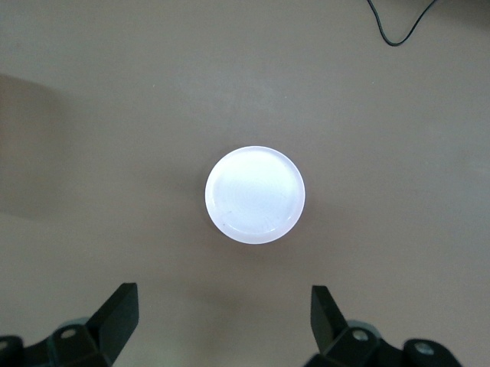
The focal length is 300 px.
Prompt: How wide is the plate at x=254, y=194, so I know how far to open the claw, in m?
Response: 0.184m

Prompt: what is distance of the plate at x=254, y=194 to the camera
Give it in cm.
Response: 55.9cm

